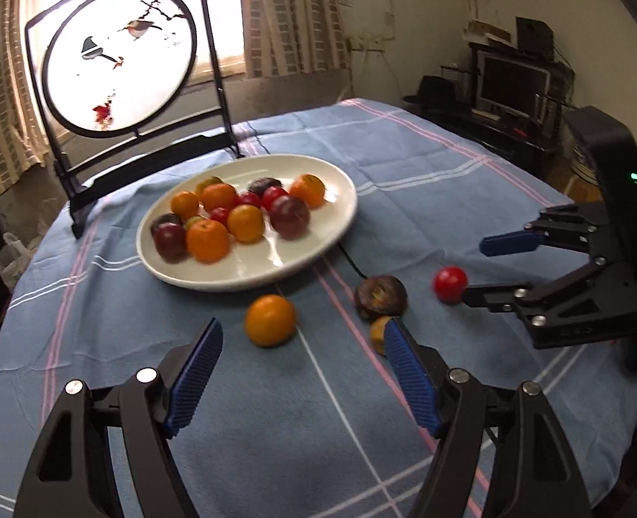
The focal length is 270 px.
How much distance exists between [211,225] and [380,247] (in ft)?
0.543

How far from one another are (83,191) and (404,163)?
593 mm

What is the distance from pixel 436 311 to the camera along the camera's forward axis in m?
0.204

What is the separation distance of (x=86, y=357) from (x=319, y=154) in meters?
0.448

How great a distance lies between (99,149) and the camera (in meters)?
0.813

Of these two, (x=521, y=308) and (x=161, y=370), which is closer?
(x=161, y=370)

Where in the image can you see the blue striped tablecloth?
(417, 170)

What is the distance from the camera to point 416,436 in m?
0.133

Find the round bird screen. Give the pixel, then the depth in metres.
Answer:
(119, 64), 0.271 metres

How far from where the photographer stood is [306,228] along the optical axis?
285 millimetres

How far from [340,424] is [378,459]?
0.034 m

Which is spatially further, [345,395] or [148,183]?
[148,183]

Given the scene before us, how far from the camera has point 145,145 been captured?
0.919 m

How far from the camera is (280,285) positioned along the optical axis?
0.239 metres

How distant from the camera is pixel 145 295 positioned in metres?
0.234

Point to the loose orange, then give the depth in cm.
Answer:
[270, 320], 18.1 cm

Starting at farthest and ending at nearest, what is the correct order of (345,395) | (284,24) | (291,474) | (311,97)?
(311,97)
(284,24)
(345,395)
(291,474)

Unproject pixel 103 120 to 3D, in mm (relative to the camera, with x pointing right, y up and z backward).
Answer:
(-369, 240, -311)

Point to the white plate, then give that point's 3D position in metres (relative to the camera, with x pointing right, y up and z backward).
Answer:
(342, 223), at (0.022, 0.033, -0.251)

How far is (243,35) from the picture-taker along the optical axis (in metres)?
0.714

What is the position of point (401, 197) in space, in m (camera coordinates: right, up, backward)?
(0.106, 0.078, -0.331)
